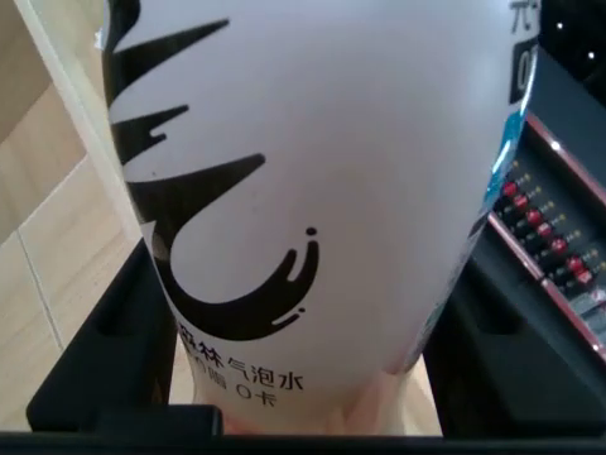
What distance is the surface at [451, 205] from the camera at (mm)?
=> Depth: 63 mm.
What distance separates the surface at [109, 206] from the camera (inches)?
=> Estimated at 15.0 in.
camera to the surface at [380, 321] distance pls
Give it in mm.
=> It's 73 mm away.
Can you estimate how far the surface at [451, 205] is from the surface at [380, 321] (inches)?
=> 0.9 in
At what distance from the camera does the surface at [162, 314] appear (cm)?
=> I'd estimate 8.6 cm.
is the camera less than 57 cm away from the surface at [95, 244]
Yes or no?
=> Yes
